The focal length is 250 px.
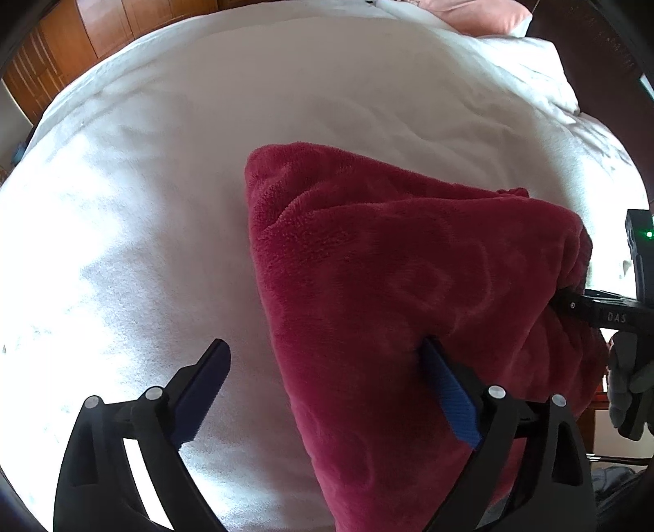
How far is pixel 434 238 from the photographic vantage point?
0.112 metres

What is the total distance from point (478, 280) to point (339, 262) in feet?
0.246

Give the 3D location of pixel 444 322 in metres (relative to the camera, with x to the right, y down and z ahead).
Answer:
(0.059, 0.026, 0.111)

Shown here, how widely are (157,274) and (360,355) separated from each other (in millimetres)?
155

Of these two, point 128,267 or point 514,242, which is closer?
point 514,242

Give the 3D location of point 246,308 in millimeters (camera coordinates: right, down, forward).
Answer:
(-55, 28, 169)

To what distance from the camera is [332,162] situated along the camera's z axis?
0.390 feet

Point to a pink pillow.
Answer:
(482, 16)

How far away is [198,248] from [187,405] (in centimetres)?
12.5

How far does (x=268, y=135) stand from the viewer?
6.71 inches

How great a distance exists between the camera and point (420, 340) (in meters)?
0.108

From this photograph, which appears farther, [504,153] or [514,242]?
[504,153]

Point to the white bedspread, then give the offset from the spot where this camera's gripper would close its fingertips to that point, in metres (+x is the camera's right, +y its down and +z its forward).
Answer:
(163, 184), offset (-0.126, -0.101, 0.028)

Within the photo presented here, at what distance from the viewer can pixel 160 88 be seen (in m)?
0.169

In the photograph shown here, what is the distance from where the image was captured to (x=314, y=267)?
0.342 ft

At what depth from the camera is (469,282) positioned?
0.367 feet

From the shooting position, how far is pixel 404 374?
0.105 metres

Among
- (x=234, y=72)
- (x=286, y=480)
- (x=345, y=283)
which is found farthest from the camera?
(x=234, y=72)

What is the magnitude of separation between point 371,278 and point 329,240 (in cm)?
2.4

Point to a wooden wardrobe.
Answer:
(61, 45)
